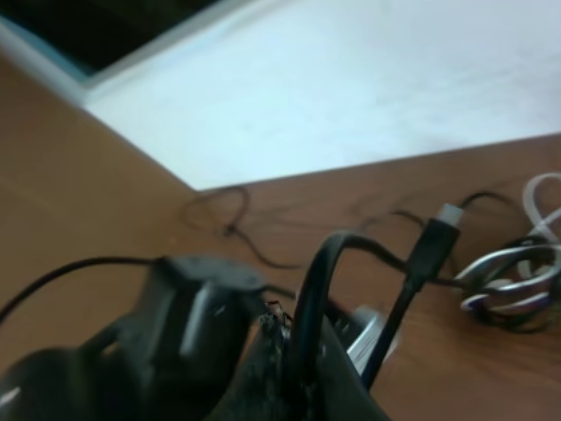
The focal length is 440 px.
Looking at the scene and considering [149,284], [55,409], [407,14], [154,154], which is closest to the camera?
[55,409]

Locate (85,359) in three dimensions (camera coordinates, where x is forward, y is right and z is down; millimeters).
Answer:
(267, -118, 90)

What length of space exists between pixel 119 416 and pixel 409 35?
526 mm

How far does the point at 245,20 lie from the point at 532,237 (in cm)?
49.5

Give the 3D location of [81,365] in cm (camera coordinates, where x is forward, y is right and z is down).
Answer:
(25.8, -11.7, 9.0)

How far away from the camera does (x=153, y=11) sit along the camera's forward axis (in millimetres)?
726

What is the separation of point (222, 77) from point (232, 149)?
8.85 inches

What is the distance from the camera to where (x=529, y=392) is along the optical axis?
48.6 centimetres

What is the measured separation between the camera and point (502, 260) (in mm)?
575

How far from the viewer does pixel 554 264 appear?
20.93 inches

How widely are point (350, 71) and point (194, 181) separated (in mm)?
611

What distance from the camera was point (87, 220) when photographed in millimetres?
964

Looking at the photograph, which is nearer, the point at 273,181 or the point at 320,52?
the point at 320,52

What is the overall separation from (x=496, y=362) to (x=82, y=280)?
81.0cm

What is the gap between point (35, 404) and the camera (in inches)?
8.84

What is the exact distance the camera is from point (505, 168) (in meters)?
0.642

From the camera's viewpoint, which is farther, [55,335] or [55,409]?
[55,335]

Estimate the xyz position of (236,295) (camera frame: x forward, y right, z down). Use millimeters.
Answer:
(256, -26, 49)

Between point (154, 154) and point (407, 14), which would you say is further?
point (154, 154)

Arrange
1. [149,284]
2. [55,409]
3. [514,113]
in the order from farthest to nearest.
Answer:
[514,113]
[149,284]
[55,409]

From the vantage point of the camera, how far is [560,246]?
534 mm

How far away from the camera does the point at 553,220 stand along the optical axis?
1.840 feet

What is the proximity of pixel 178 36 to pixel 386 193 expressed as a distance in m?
0.444
